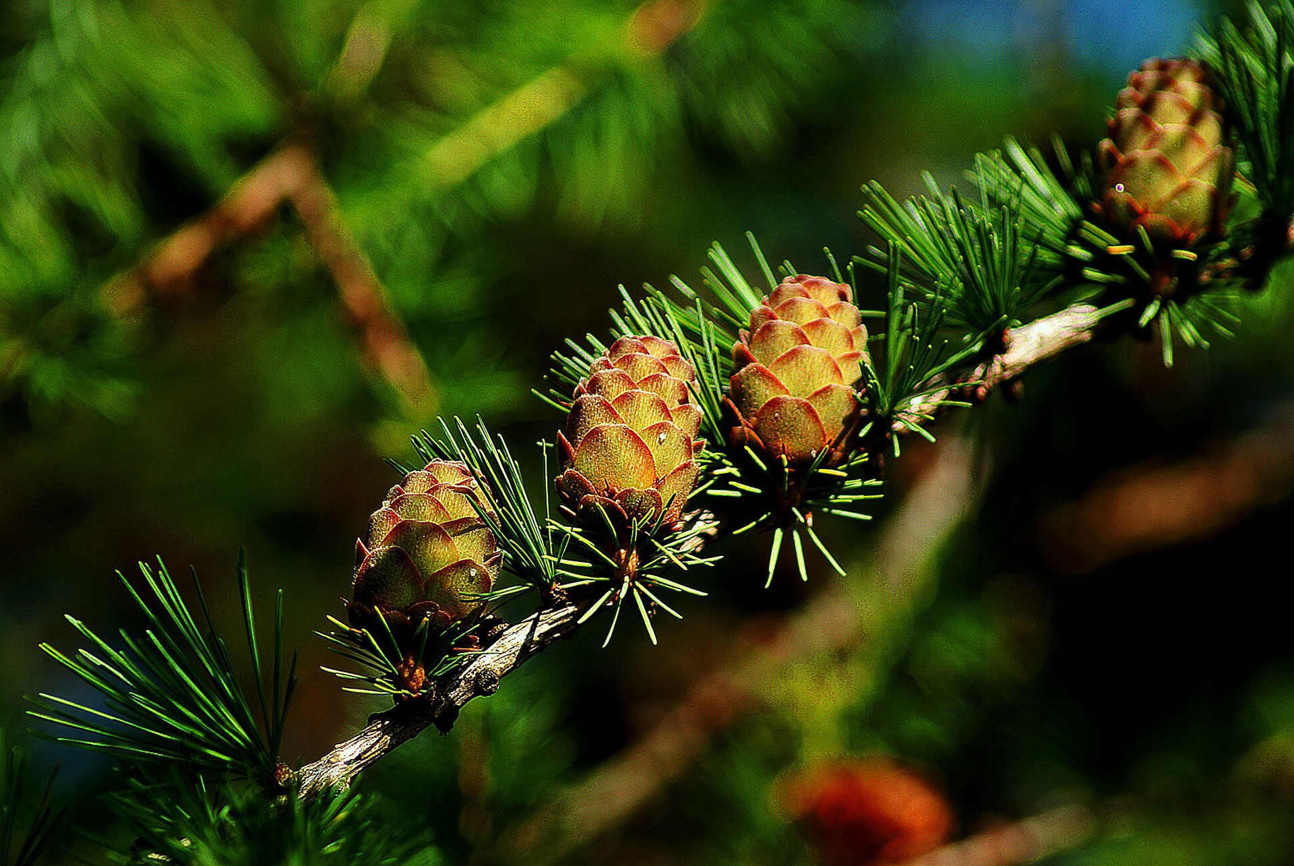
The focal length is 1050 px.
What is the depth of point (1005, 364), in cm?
18.2
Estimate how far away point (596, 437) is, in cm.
15.9
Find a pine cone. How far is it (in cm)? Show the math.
Position in the image: (633, 434)
Opposite edges: (617, 524), (650, 337)
Size in the image = sqrt((650 - 617)^2 + (524 - 337)^2) = 190 px
Real size: about 2.9 cm
Depth = focal length * real size / size in the image = 1050 * 2.9 / 190 = 16.0 cm
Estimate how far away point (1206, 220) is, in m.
0.188
